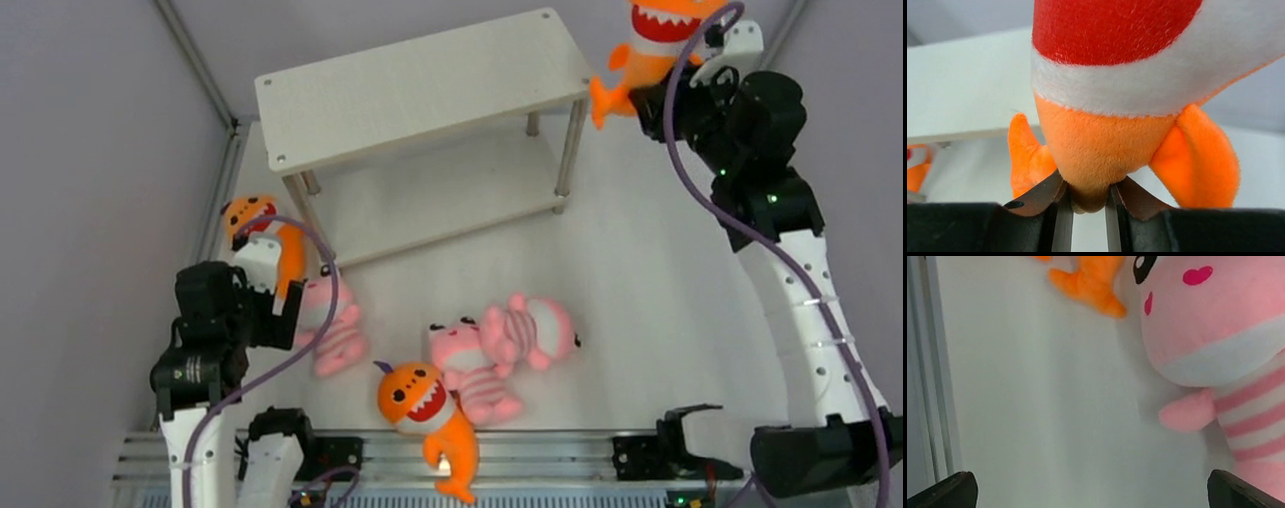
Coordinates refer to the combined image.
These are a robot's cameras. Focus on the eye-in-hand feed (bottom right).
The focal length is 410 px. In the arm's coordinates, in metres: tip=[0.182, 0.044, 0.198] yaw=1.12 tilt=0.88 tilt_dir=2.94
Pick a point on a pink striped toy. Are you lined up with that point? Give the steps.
Pink striped toy: at (1254, 346)
Where the gripper would land if lowered vertically: (1160, 447)
Error right in the picture ≈ 0.064 m
Error up in the picture ≈ 0.064 m
Picture right, in the arm's axes = (cos(yaw), sin(yaw)) = (cos(1.12), sin(1.12)) = (0.436, 0.900)
Picture up, in the arm's axes = (-sin(yaw), cos(yaw)) = (-0.900, 0.436)
Move = error right × picture right + error up × picture up = 0.064 × (0.436, 0.900) + 0.064 × (-0.900, 0.436) = (-0.030, 0.086) m
Target = tip + move = (0.182, 0.044) + (-0.030, 0.086) = (0.152, 0.130) m
Length of the move = √((-0.030)² + 0.086²) = 0.091 m
Lined up (within 0.02 m)? 0.091 ≥ 0.02, so no
